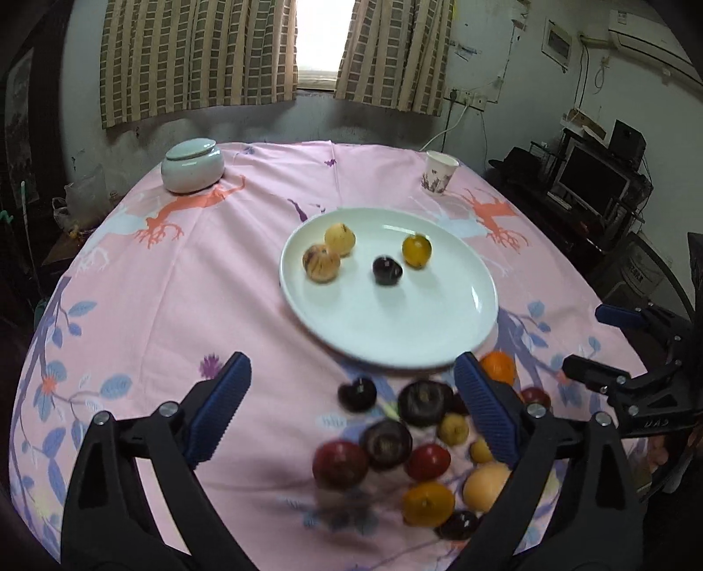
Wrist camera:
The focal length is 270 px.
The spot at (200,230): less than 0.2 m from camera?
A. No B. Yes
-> A.
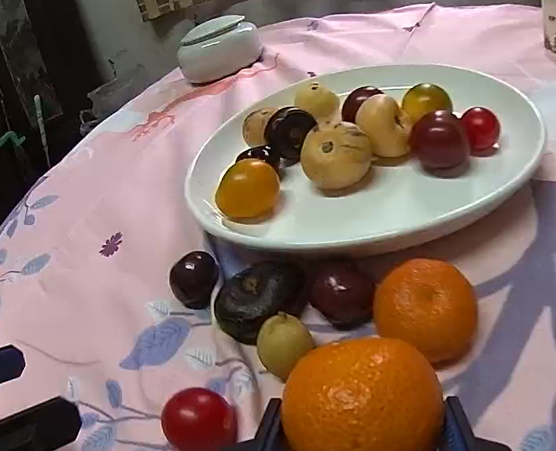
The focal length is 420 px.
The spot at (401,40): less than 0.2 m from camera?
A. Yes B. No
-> B.
